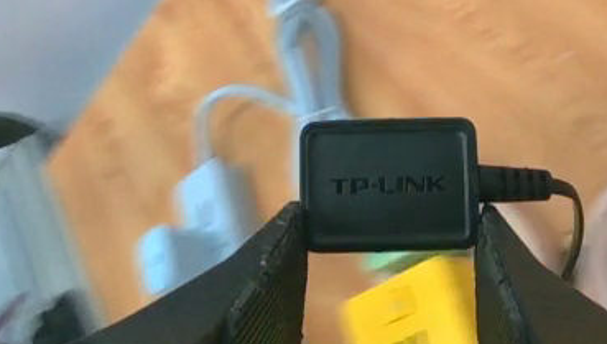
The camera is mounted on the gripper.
Checking: how far is point (334, 13) from my camera right now? Answer in inches. A rough figure will do. Answer in JSON.
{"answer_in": 20}
Taking depth into account, what's the distance between point (471, 40) and point (94, 326)? Answer in inches. A rough figure will do. Answer in JSON.
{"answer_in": 15}
Checking: how far is point (550, 97) from point (139, 206)? Answer in inches. A rough figure will do. Answer in JSON.
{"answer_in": 14}
In terms of distance from the camera, does point (112, 247) exceed point (366, 183)? Answer in JSON.
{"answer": true}
